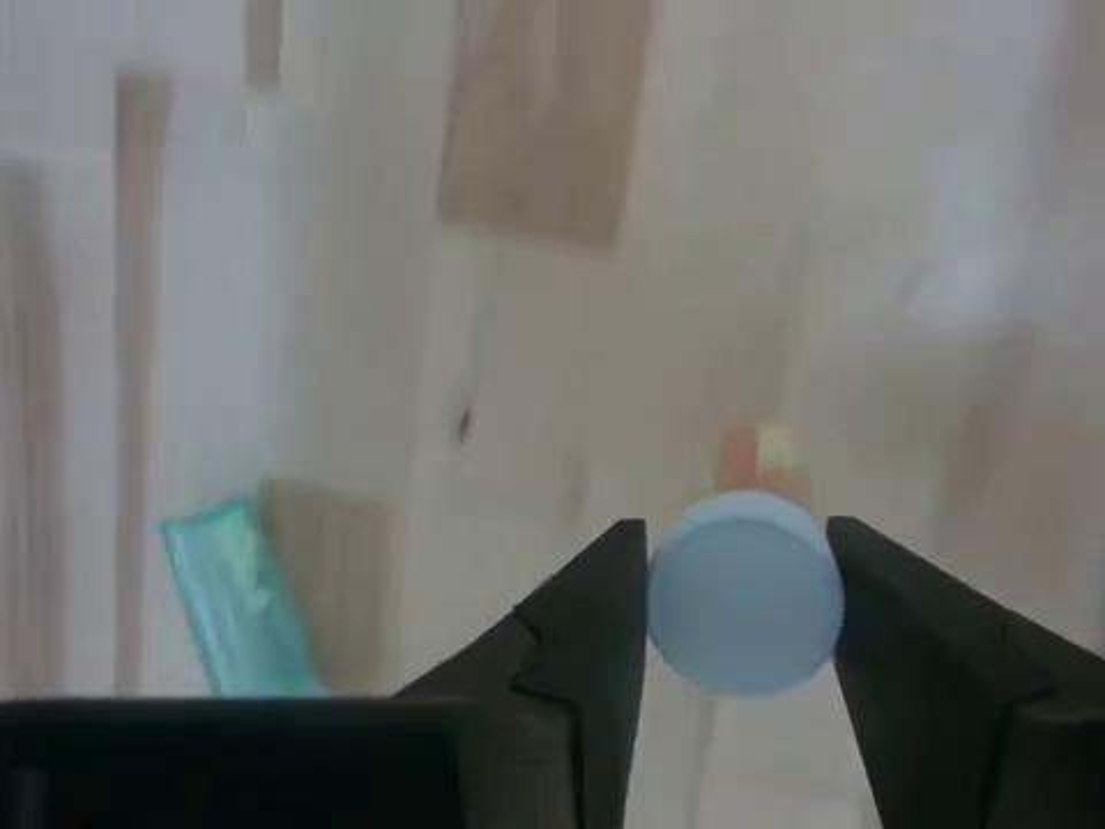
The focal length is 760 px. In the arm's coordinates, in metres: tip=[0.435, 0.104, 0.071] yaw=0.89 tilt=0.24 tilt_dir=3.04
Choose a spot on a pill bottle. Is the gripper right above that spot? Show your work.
Pill bottle: pixel (737, 597)
Where the gripper would land: (738, 549)
Error right in the image: about 0.001 m
Error up in the image: about -0.001 m
Image right, in the arm's axes = (cos(yaw), sin(yaw)) = (cos(0.89), sin(0.89)) = (0.629, 0.777)
Image up, in the arm's axes = (-sin(yaw), cos(yaw)) = (-0.777, 0.629)
Move = error right * image right + error up * image up = 0.001 * (0.629, 0.777) + (-0.001) * (-0.777, 0.629) = (0.001, 0.000) m
Target = tip + move = (0.435, 0.104) + (0.001, 0.000) = (0.436, 0.104) m
Length of the move = sqrt(0.001^2 + 0.000^2) = 0.001 m
Lined up (within 0.02 m)? 0.001 < 0.02, so yes
